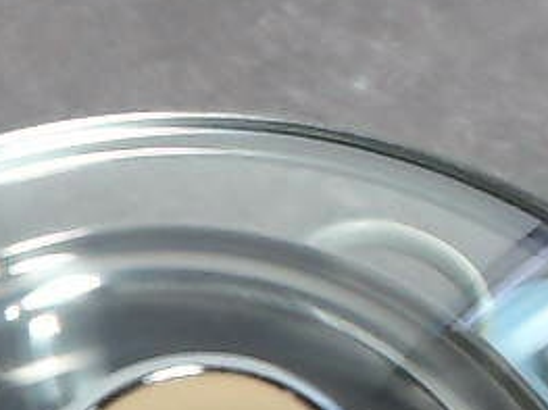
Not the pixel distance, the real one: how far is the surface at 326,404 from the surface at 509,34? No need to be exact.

About 54 cm

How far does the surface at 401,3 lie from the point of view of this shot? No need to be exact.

About 63 cm

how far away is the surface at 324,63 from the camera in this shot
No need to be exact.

About 59 cm

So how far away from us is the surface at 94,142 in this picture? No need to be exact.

About 19 cm

